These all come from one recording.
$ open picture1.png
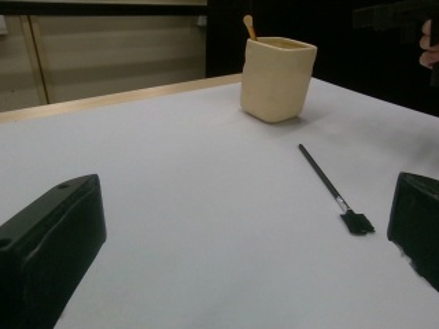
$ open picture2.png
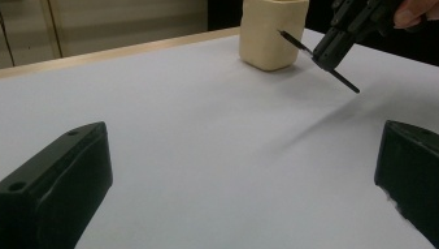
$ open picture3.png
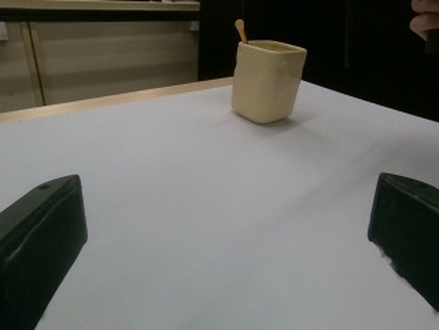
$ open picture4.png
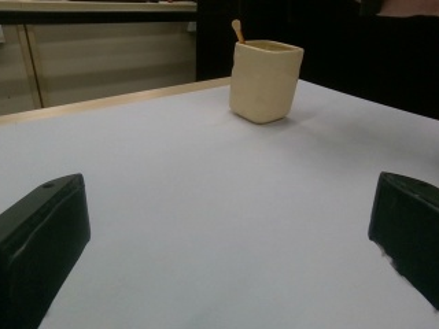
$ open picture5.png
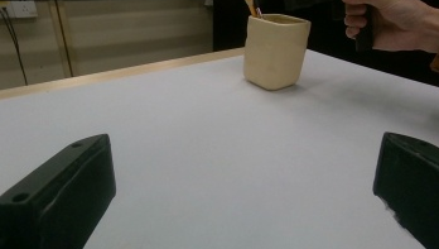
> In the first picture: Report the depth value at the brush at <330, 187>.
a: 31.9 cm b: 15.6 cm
a
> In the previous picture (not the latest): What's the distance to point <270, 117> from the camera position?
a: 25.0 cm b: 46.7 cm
b
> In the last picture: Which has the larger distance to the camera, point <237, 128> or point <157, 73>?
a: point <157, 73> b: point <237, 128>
a
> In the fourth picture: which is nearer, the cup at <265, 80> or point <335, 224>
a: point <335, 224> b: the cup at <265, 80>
a
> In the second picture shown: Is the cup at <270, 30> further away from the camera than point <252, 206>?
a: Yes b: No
a
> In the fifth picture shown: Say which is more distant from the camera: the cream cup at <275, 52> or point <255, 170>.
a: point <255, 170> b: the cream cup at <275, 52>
b
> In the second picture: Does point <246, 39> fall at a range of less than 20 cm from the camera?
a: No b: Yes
a
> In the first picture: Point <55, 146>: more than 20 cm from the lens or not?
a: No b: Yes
b
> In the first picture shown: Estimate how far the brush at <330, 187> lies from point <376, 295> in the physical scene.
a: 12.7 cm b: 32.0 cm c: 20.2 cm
a
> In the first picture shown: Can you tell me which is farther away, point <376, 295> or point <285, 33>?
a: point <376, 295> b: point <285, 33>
b
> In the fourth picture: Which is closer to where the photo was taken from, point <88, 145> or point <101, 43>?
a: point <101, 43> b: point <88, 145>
b
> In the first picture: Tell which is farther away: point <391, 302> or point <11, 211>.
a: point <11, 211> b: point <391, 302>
a
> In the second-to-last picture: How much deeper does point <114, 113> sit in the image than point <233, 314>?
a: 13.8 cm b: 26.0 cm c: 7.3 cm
b
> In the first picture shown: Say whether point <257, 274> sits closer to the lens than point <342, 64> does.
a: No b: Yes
b
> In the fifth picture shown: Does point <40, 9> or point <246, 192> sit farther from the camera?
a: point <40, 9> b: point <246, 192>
a
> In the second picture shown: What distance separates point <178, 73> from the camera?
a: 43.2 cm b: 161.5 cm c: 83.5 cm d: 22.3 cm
a
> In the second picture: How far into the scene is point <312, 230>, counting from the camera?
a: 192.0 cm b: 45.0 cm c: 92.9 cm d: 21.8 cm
d
